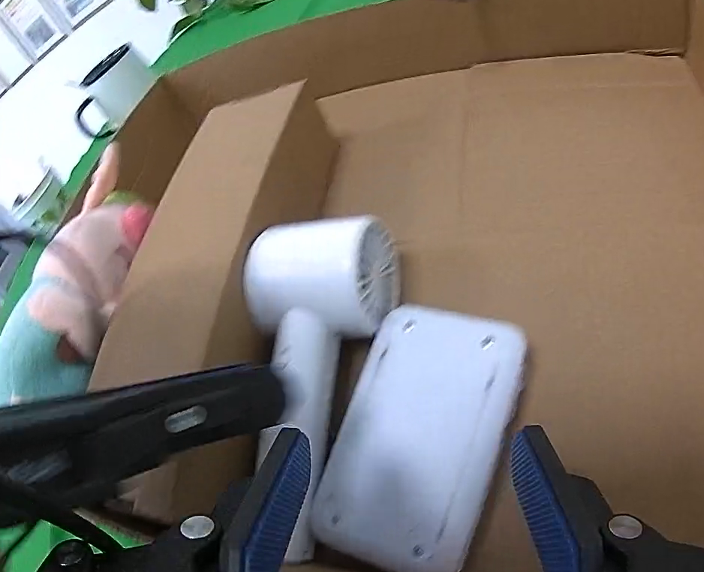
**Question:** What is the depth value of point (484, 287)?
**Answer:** 22.3cm.

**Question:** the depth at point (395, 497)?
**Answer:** 15.8cm.

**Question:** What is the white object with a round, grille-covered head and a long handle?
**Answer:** A small handheld fan

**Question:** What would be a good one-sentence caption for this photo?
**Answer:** A robot gripper reaches into a cardboard box containing a white handheld fan and a flat white object.

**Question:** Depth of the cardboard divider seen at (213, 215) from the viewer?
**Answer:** 22.8cm.

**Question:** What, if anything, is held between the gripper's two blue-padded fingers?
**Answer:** Nothing appears to be gripped yet

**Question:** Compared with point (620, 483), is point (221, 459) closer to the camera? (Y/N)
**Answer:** N.

